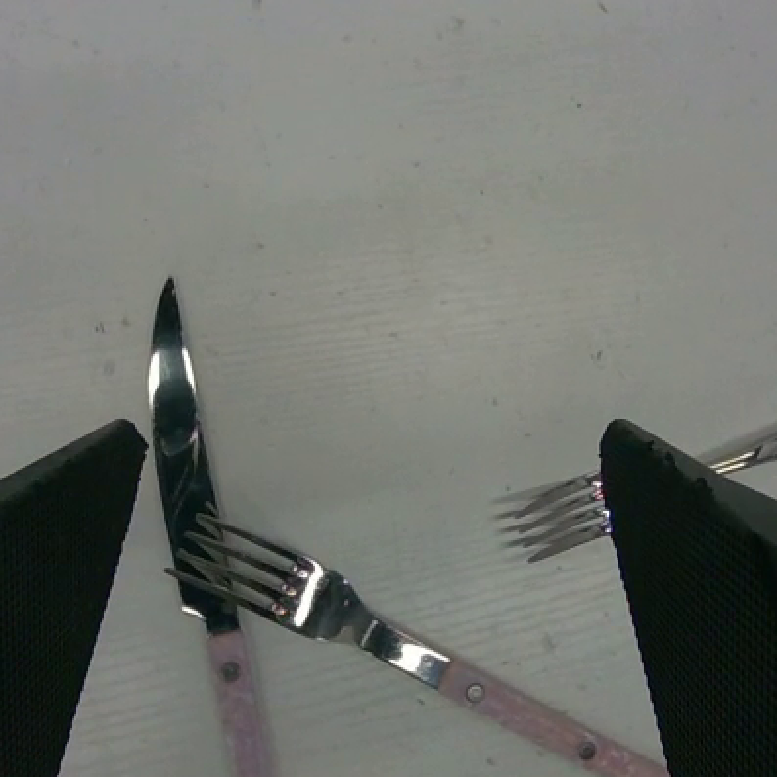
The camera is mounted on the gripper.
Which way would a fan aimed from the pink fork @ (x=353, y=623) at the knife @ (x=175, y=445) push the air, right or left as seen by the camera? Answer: Left.
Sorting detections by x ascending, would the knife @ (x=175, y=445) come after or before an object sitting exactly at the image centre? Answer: Before.
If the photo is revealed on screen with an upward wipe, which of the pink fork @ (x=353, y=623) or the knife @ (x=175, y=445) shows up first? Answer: The pink fork.
